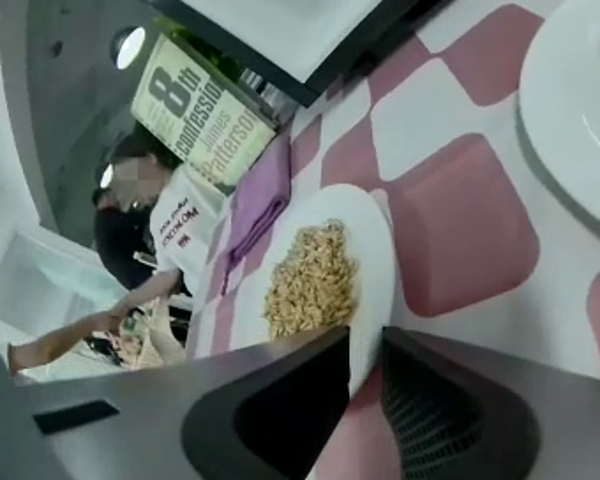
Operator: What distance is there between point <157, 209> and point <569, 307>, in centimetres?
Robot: 124.5 centimetres.
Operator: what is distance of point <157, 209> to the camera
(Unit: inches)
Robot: 43.1 inches.
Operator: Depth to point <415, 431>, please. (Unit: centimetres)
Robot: 8.0 centimetres.
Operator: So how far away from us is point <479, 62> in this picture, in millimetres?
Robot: 113 millimetres.
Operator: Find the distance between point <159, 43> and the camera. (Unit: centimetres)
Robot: 34.6 centimetres.
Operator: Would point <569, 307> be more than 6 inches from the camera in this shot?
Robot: Nope.
